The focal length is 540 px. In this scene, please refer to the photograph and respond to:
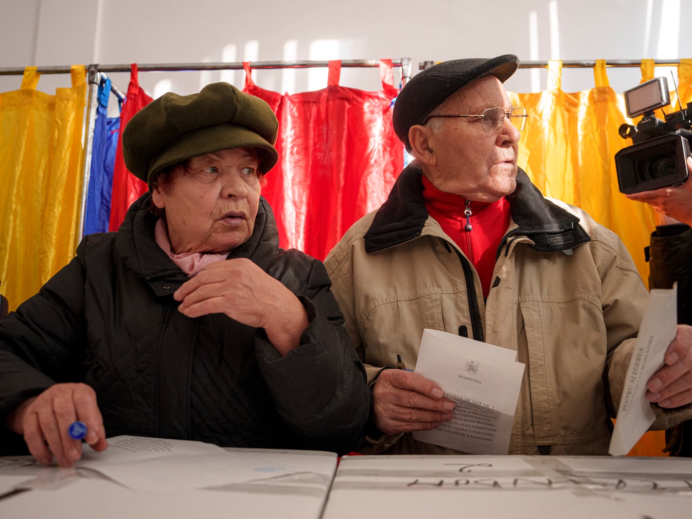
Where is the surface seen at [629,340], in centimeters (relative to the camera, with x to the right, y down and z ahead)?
(67, 19, 127)

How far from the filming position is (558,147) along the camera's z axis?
2353 mm

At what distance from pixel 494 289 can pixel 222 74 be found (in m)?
2.92

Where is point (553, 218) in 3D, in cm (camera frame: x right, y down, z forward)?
(55, -11, 142)

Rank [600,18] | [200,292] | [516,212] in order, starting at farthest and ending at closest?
[600,18] → [516,212] → [200,292]

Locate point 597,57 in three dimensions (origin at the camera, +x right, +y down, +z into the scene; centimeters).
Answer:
(160, -128, 341)

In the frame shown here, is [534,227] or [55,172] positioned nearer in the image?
[534,227]

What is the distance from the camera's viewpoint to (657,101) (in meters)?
1.67

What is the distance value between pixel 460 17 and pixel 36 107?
2573mm

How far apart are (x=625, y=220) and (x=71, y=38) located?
3587mm

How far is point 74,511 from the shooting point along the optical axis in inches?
22.0

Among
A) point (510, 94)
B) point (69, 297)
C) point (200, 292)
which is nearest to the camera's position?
point (200, 292)

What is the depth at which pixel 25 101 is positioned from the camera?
101 inches

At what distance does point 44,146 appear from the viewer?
8.39 ft

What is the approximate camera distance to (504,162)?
147 cm

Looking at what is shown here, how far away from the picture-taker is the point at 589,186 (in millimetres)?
2310

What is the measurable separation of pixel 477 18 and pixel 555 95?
4.71 feet

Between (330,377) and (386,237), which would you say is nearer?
(330,377)

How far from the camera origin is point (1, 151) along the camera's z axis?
8.45 feet

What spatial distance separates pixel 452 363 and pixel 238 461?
46cm

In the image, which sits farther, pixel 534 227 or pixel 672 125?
pixel 672 125

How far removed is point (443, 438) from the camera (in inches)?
46.2

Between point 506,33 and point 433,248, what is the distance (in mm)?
2627
